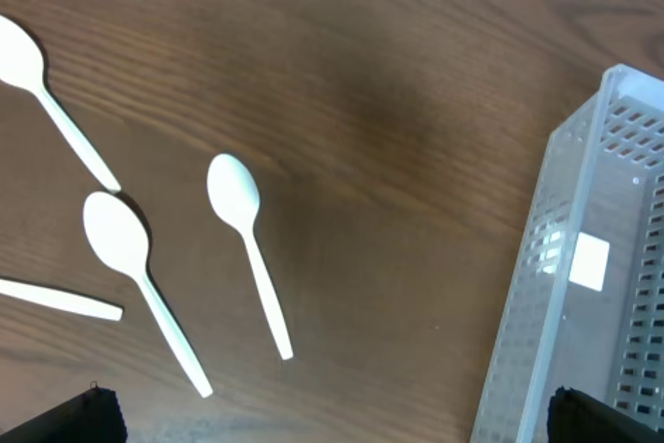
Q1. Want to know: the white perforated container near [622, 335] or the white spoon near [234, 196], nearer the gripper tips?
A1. The white spoon.

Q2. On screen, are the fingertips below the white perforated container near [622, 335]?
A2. Yes.

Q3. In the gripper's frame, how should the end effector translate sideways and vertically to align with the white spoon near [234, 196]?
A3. 7.4 cm left, 4.5 cm down.

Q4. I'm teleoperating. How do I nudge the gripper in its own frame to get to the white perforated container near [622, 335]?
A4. 24.5 cm right, 15.6 cm down, 24.0 cm forward.

